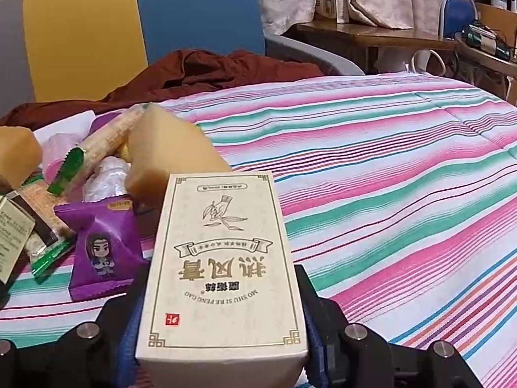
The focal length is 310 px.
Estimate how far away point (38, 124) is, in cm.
40.8
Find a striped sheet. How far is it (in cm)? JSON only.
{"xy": [435, 211], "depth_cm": 18.2}
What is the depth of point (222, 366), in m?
0.08
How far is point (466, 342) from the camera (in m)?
0.10
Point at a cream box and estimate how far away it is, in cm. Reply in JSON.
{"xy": [221, 329], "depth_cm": 8.6}
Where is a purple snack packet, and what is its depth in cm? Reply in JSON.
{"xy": [109, 259], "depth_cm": 15.2}
